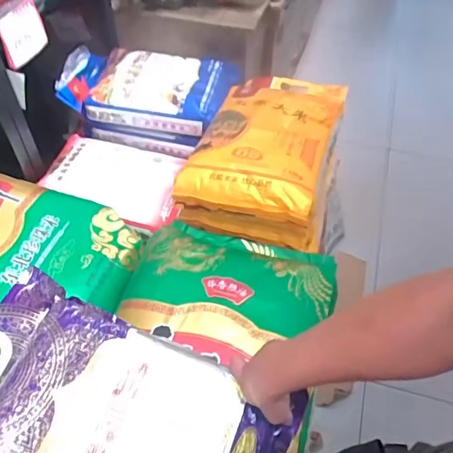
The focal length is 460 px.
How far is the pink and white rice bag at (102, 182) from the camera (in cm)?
123.7
